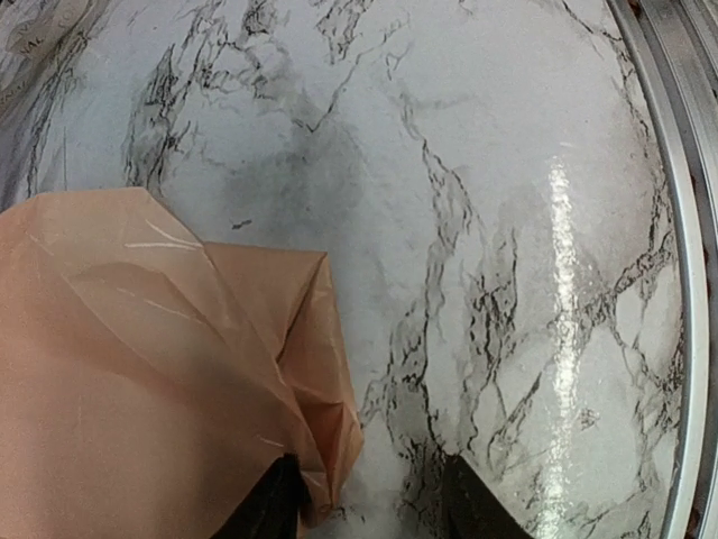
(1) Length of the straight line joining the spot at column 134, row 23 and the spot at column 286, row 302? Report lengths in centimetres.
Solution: roughly 21.4 cm
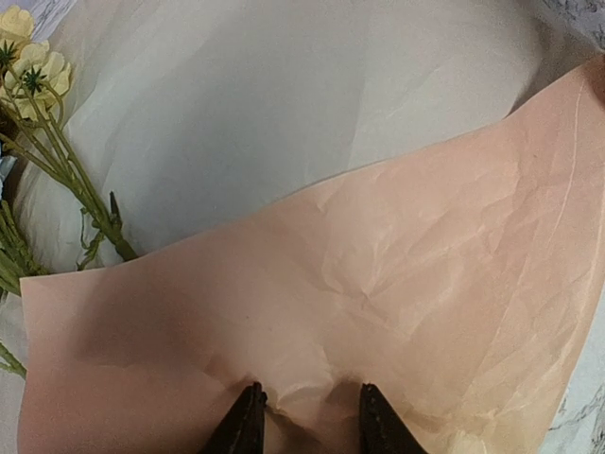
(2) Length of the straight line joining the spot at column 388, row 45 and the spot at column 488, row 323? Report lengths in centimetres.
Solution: roughly 11.8 cm
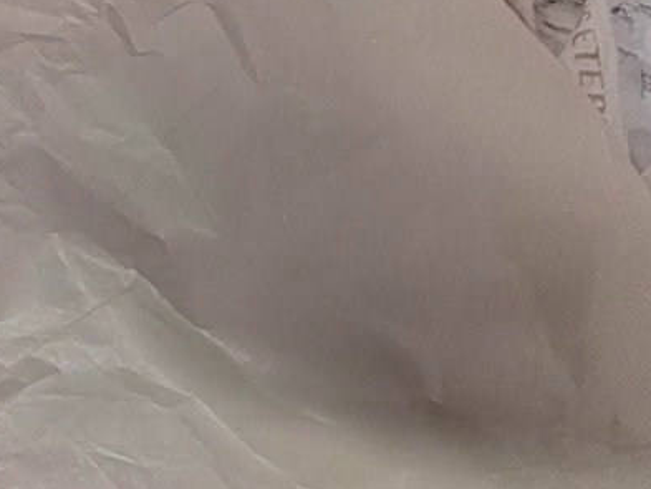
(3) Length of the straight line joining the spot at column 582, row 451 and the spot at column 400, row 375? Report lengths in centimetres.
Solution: roughly 7.9 cm
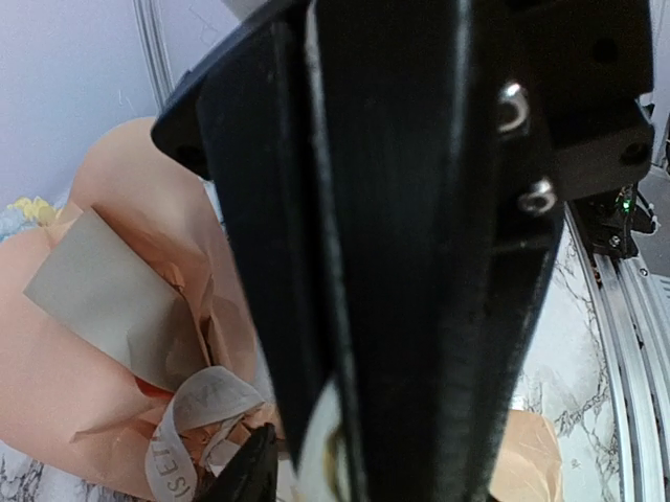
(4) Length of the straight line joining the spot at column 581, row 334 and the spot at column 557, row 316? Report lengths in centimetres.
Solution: roughly 2.5 cm
